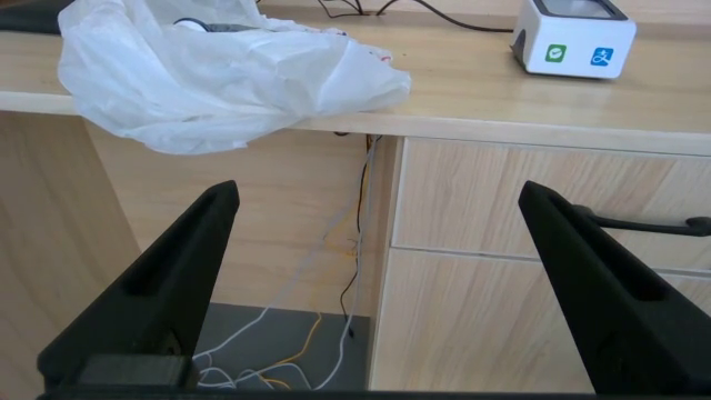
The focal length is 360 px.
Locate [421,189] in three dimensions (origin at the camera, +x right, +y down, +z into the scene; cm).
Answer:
(6.6, -1.9, 34.8)

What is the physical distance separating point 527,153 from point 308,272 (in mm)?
867

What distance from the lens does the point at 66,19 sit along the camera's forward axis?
0.28m

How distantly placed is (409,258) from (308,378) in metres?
0.80

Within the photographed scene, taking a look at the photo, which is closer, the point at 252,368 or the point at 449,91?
the point at 449,91

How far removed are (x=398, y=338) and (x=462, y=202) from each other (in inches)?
9.23

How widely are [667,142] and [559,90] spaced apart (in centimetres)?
10.5

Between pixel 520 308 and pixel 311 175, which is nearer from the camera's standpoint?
pixel 520 308

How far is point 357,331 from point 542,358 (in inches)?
28.72

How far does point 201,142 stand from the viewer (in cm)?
26.2

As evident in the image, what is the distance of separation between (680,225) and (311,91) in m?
0.38

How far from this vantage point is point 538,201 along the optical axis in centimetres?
12.1

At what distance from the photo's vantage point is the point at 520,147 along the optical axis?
309mm

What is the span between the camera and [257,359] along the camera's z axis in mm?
1088

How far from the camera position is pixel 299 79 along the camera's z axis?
207 millimetres

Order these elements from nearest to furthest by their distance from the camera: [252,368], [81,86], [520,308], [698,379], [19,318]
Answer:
[698,379]
[81,86]
[520,308]
[19,318]
[252,368]

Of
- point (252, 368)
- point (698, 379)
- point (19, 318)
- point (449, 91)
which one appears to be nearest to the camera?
point (698, 379)

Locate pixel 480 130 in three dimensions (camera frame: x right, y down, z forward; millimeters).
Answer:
(107, -65, 300)

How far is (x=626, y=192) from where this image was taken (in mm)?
331

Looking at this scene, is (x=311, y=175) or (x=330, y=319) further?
(x=330, y=319)

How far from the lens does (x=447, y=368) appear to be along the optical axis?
0.53 m

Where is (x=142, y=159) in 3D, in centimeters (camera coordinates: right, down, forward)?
(-53.8, -12.7, 92.2)

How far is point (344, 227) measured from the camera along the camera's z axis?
96.7 cm
